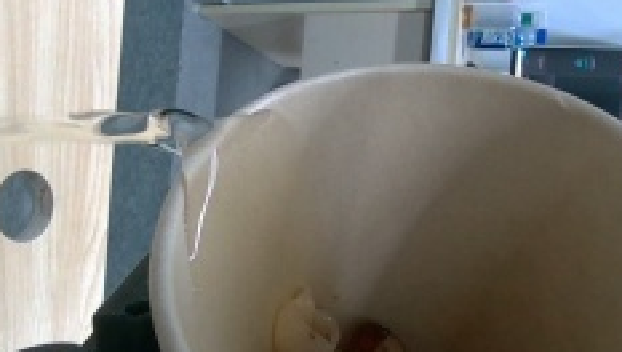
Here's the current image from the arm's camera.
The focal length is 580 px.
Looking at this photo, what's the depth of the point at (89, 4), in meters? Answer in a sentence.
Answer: The point at (89, 4) lies at roughly 0.466 meters from the camera.
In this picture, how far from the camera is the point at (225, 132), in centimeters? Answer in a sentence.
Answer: Along the camera's viewing axis, the point at (225, 132) is 8.7 centimeters out.
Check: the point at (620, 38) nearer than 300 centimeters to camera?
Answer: Yes.
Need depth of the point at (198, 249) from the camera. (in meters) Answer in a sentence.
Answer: The distance between the lens and the point at (198, 249) is 0.082 meters.
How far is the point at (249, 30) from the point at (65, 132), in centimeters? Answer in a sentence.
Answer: The segment joining the point at (249, 30) and the point at (65, 132) has a length of 144.8 centimeters.
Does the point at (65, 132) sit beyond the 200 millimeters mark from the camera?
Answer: Yes.
